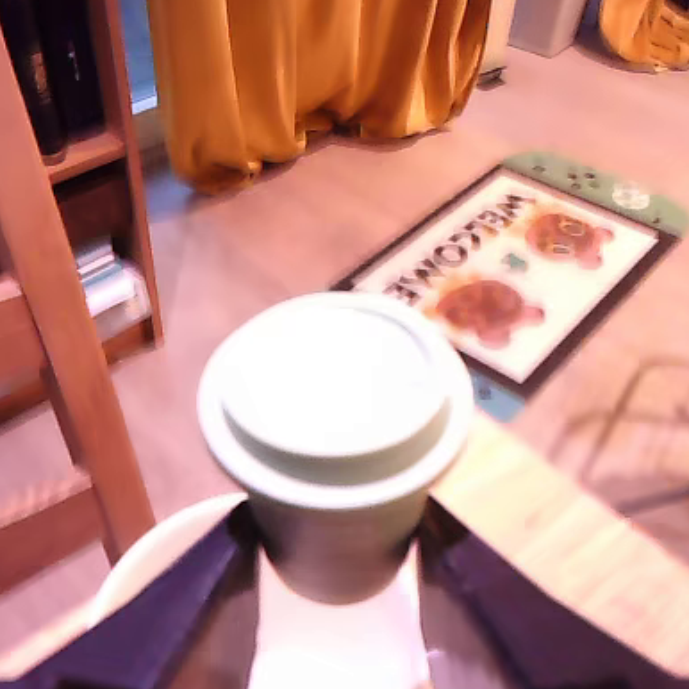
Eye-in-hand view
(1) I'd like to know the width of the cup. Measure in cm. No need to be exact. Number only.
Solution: 3
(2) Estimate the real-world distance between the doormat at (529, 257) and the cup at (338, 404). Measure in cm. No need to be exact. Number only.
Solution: 163
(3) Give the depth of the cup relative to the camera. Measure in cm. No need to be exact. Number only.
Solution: 10
